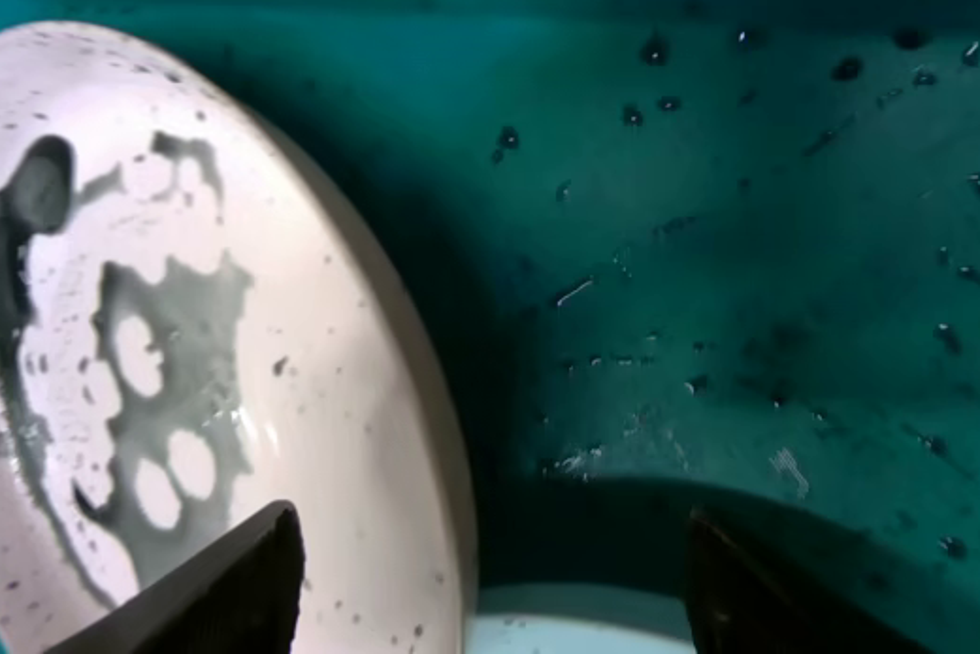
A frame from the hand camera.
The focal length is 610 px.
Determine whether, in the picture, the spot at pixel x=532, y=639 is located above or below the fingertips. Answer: Below
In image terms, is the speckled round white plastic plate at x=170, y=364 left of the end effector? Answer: Yes
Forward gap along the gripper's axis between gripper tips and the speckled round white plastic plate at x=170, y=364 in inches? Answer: Around 2.2 inches
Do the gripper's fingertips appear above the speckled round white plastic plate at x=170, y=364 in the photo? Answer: No
